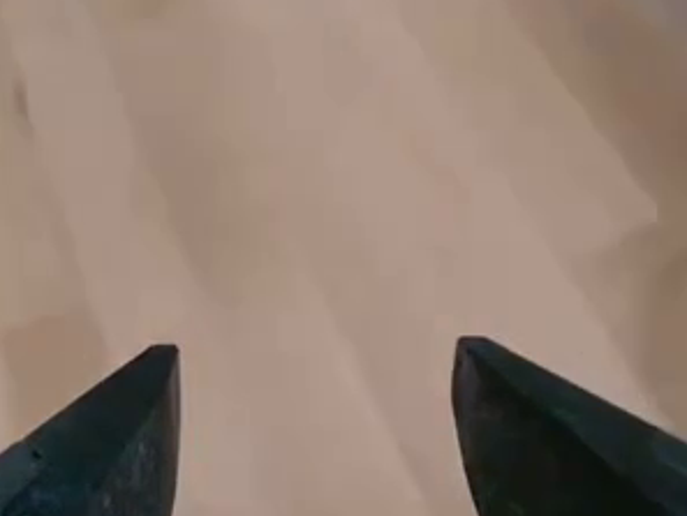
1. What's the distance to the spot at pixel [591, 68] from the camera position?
Roughly 14.0 inches.
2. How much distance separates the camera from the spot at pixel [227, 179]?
13.6 inches.
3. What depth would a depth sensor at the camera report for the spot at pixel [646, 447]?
Somewhere near 3.0 inches.
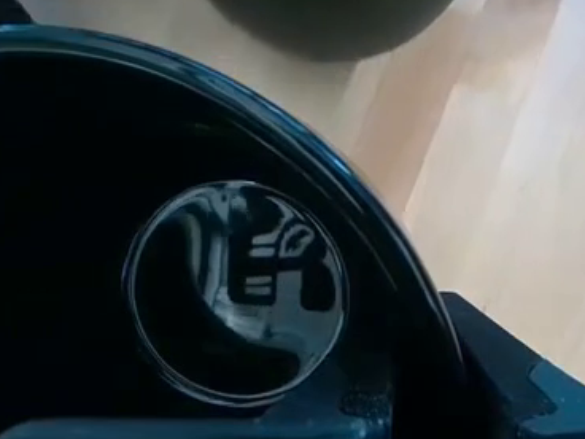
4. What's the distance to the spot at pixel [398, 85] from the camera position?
Roughly 13.9 inches.
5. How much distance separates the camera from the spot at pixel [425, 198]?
13.5 inches.
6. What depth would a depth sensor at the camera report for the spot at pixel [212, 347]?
Somewhere near 6.2 inches.
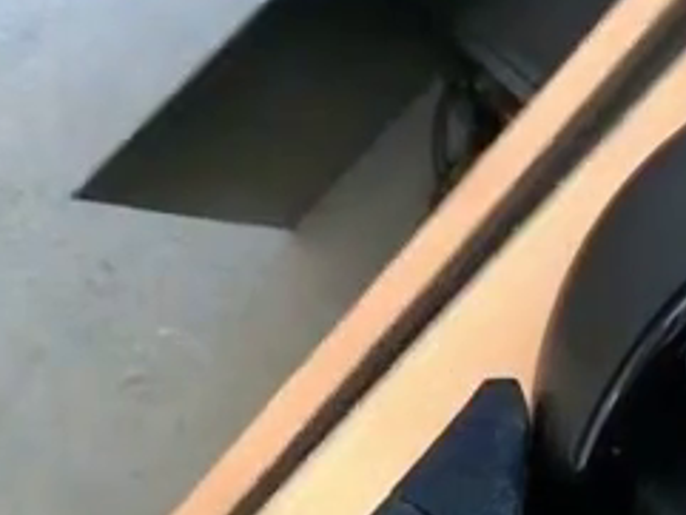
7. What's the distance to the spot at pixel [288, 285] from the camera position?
Roughly 45.5 inches.
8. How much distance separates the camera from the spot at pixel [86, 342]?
48.0 inches.
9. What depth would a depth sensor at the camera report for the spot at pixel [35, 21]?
Somewhere near 51.3 inches.
